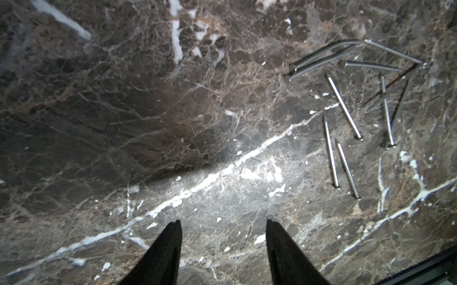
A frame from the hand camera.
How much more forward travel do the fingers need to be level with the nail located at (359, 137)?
0.081 metres in the pointing direction.
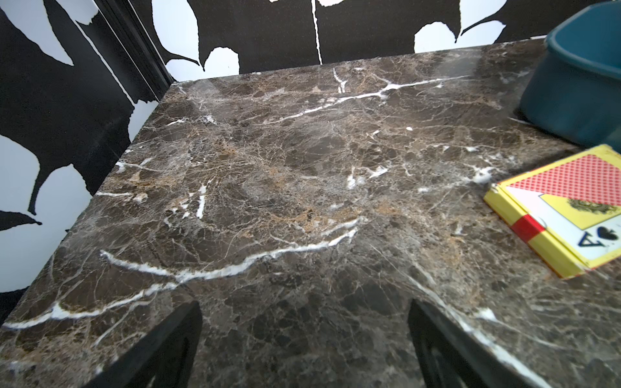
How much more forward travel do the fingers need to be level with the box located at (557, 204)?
0.067 metres in the pointing direction.
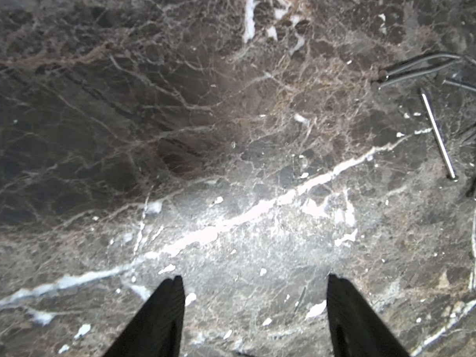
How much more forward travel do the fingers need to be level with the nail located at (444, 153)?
0.108 metres in the pointing direction.
